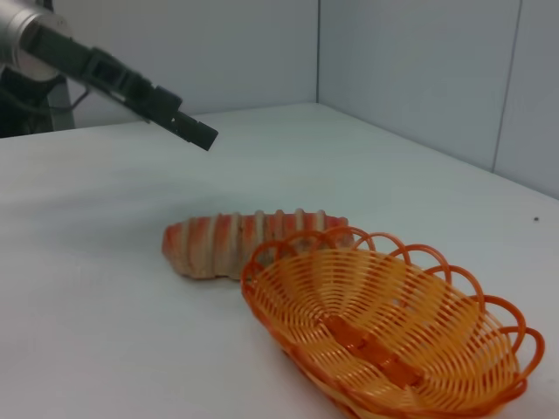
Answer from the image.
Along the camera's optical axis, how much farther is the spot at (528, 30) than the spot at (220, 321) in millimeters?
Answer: 182 mm.
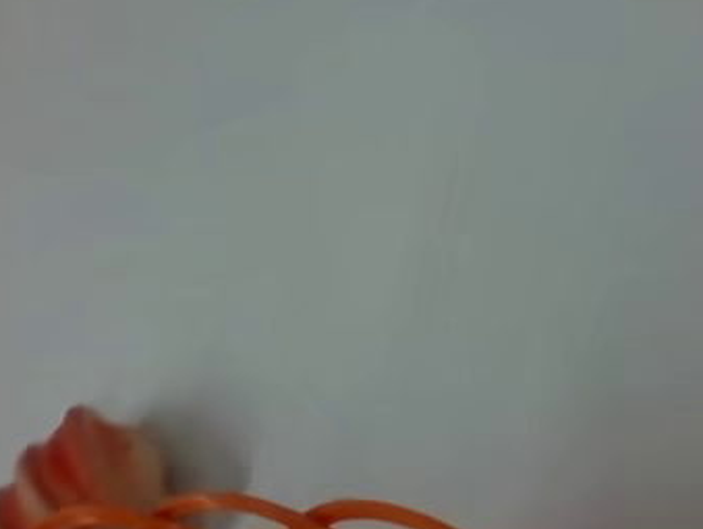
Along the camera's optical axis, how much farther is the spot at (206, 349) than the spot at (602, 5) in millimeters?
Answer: 58 mm.
